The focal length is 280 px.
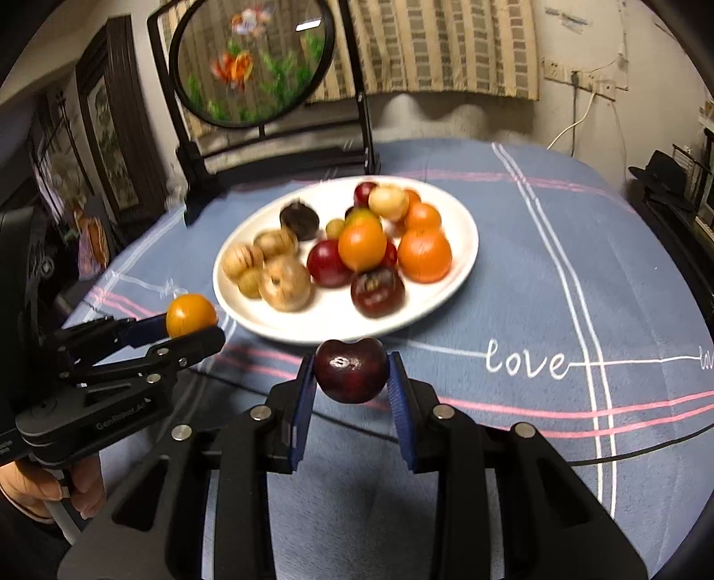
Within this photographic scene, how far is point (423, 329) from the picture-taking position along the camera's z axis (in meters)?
0.198

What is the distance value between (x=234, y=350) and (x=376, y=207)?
180mm

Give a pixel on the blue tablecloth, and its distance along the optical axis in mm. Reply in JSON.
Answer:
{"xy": [579, 286], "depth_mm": 182}

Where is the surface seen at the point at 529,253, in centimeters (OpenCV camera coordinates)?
(16.9, -3.6, 22.3)

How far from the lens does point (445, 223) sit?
0.857 feet

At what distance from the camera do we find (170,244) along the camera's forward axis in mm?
386

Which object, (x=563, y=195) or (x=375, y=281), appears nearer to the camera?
(x=375, y=281)

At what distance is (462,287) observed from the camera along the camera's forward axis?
217mm

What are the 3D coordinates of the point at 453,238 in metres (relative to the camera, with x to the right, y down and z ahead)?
(0.094, -0.050, 0.244)

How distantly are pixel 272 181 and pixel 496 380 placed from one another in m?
0.484

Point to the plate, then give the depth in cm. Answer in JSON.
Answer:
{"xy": [464, 250], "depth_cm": 21.8}

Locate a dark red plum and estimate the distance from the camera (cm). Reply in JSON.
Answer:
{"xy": [350, 368], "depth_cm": 10.8}

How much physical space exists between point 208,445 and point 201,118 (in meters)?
0.511

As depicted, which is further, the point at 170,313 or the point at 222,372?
the point at 222,372

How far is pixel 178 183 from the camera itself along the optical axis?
1.230 metres

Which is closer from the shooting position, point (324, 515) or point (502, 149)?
point (324, 515)

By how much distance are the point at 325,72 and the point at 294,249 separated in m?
0.273

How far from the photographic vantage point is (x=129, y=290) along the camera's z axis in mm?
306

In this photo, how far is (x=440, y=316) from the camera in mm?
203

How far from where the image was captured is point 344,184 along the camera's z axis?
0.340 metres
